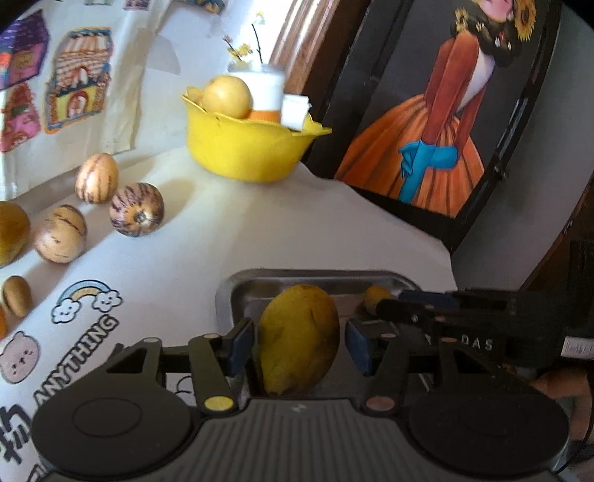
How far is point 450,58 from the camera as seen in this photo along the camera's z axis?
546 mm

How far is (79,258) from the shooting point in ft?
0.57

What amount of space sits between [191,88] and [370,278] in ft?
1.19

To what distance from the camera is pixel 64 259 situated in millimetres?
152

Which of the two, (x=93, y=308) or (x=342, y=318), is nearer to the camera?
(x=93, y=308)

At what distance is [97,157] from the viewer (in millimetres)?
208

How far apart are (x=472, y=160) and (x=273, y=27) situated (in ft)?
2.68

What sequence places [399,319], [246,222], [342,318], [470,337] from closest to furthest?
[470,337] → [399,319] → [342,318] → [246,222]

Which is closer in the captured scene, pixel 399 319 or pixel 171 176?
pixel 399 319

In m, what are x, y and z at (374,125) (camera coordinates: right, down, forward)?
(0.202, -0.353, 0.664)

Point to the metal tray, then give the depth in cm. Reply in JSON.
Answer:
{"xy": [315, 276], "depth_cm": 23.8}

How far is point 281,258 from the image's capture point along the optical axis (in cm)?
26.7

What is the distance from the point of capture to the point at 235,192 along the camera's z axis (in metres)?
0.34

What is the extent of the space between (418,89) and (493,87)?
339mm

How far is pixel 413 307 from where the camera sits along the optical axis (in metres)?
0.18

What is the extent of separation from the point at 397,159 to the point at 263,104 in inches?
22.52

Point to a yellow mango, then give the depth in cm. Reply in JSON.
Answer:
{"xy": [298, 339], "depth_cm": 12.4}

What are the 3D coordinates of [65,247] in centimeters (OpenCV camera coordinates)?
(-17.1, -0.7, 14.8)

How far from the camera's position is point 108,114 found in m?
0.22
